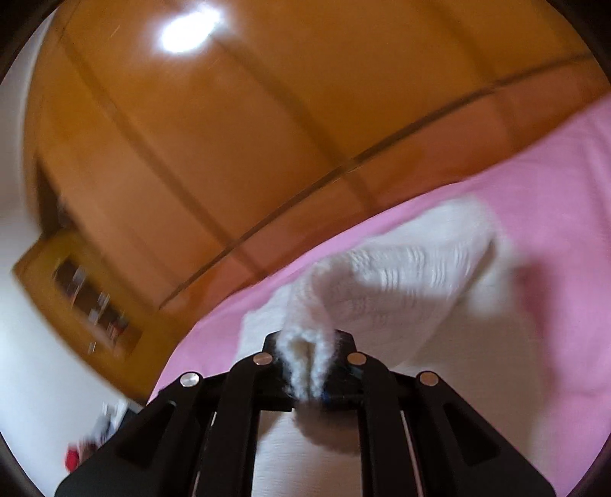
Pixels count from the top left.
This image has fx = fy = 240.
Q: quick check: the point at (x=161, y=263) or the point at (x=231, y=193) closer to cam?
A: the point at (x=231, y=193)
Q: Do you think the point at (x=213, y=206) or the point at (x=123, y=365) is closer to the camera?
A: the point at (x=213, y=206)
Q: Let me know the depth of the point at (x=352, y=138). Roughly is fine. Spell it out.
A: forty-three centimetres
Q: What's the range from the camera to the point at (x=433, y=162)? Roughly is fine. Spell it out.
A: forty-one centimetres
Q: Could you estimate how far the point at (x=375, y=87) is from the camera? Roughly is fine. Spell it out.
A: thirty-five centimetres
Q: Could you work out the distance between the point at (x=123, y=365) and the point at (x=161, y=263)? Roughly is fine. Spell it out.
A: one hundred eighty-one centimetres
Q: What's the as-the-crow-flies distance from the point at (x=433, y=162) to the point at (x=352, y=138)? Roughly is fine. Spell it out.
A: eighteen centimetres
